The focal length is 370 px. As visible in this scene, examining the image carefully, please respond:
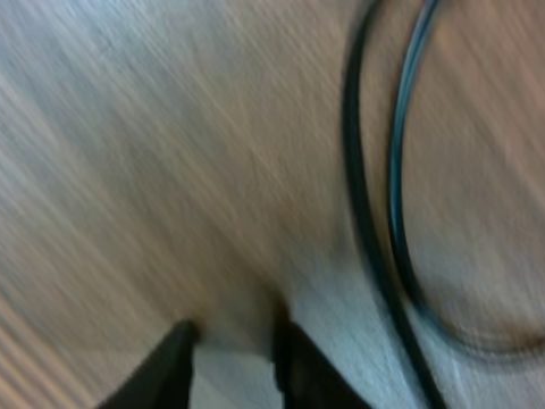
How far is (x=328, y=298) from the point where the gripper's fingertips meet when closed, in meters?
0.026

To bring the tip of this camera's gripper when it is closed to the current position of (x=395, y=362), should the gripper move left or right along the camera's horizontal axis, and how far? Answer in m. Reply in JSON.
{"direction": "right", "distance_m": 0.042}

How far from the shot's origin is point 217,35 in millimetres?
81

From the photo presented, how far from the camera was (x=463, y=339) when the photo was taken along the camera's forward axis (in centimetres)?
10.4

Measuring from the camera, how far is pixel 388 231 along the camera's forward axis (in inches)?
3.74

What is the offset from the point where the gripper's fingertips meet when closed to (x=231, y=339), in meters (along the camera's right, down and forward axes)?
(-0.002, 0.001, 0.003)

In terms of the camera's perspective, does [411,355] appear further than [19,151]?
Yes

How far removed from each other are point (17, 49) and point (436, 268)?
113 mm

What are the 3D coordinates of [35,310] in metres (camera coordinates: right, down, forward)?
(-0.062, 0.028, 0.090)

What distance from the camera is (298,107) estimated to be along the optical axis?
0.086 meters

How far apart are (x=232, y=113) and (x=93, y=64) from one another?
33mm

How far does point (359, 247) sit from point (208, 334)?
45mm

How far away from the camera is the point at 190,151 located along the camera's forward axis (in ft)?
0.281

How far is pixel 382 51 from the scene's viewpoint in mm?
85

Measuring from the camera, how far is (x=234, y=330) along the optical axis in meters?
0.097

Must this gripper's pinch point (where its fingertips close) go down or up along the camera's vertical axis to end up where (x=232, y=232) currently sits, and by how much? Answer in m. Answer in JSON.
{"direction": "up", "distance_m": 0.028}

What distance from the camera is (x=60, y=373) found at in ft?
0.311

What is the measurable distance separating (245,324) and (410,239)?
0.047 metres

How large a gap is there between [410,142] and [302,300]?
47 mm

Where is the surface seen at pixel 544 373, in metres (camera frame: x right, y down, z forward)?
(0.075, 0.047, 0.109)

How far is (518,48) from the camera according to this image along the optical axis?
0.088 m

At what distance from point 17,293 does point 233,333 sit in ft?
0.186

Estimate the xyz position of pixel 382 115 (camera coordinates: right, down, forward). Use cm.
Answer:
(2.5, -2.1, 8.8)
